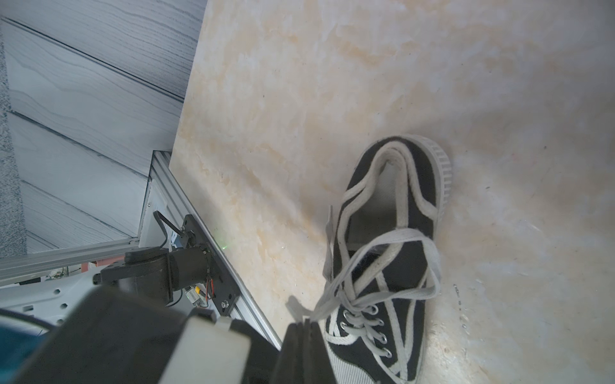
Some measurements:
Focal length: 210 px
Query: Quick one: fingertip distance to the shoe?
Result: 7 cm.
